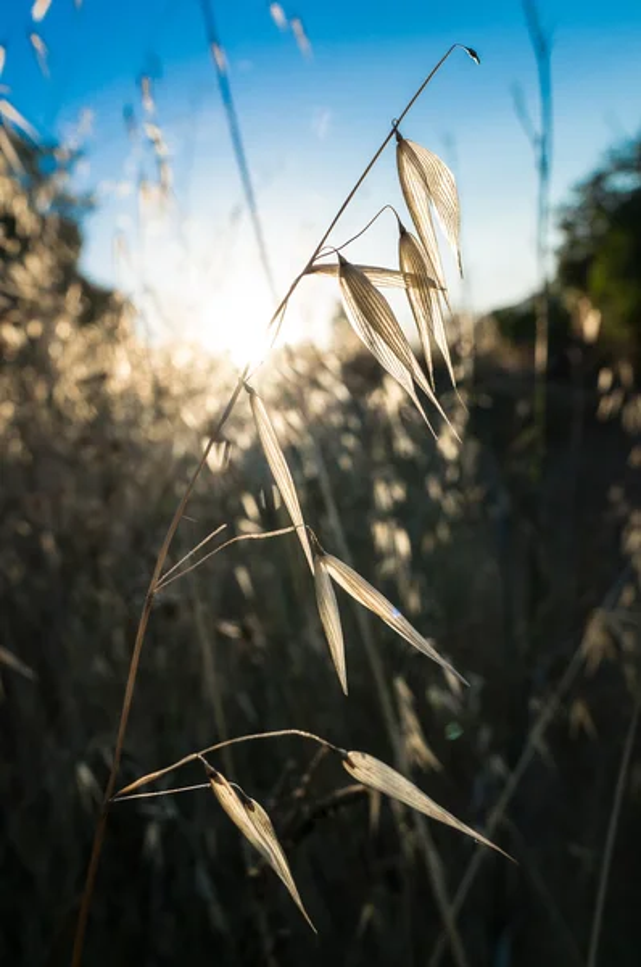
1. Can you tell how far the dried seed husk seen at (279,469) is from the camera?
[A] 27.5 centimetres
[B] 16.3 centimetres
[B] 16.3 centimetres
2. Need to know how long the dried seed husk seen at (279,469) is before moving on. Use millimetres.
24 millimetres.
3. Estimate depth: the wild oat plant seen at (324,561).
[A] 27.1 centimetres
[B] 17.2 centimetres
[B] 17.2 centimetres
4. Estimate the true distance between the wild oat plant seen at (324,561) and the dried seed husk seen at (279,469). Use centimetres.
1.6 centimetres.
